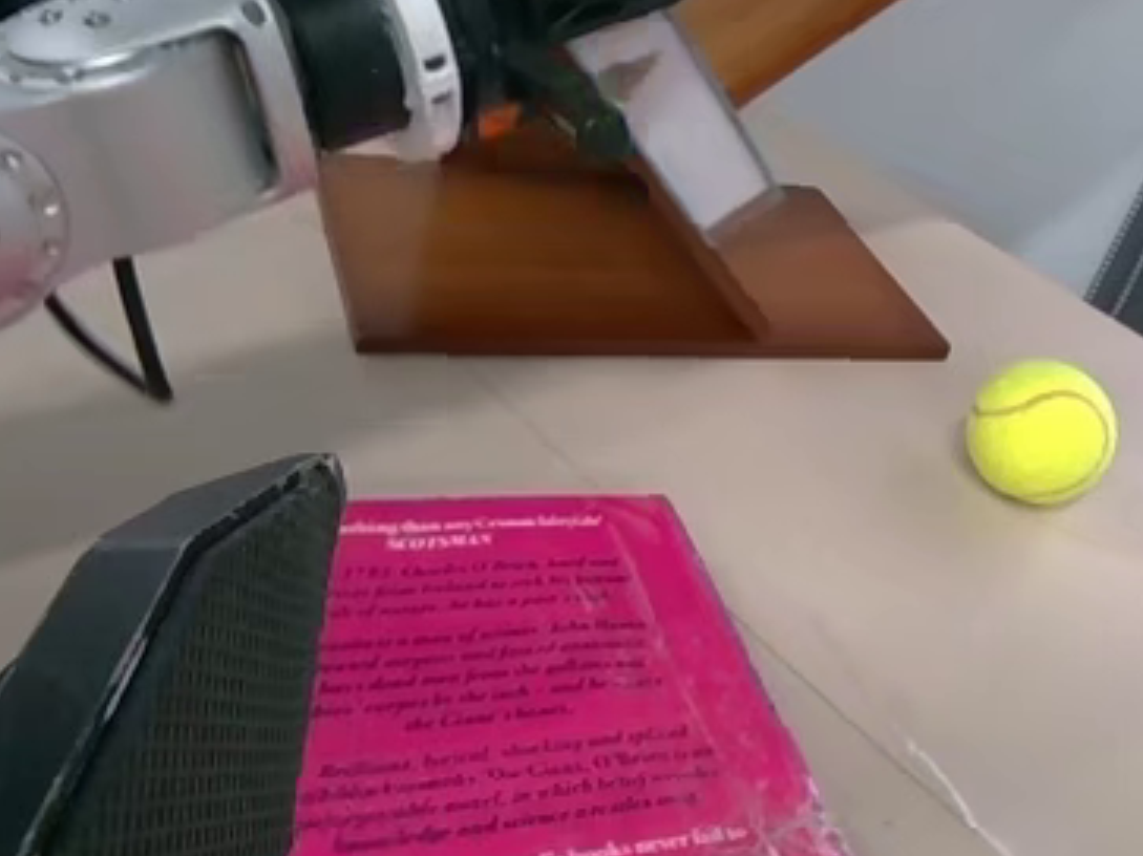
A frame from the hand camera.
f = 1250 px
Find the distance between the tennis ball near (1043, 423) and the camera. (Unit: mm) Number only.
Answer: 494
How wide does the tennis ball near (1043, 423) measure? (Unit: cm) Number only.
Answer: 5.8
